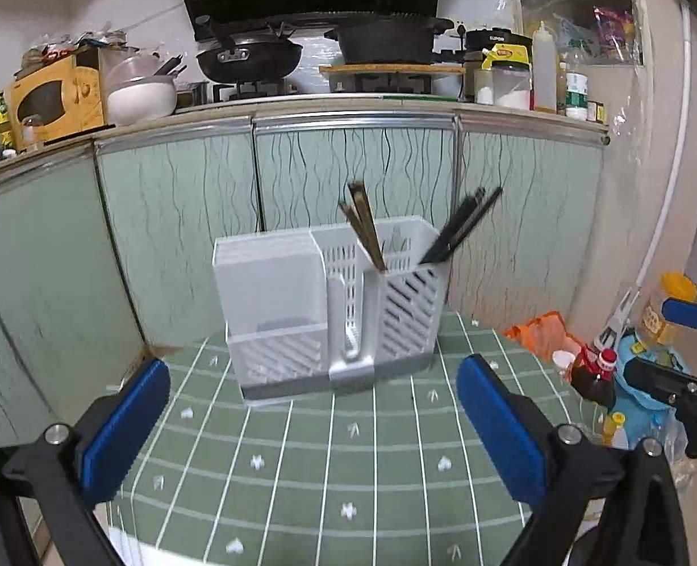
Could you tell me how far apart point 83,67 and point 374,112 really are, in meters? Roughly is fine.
Roughly 0.93 metres.
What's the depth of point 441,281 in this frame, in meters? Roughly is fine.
Roughly 0.36 metres.
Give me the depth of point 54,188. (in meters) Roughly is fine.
Roughly 0.56 metres.
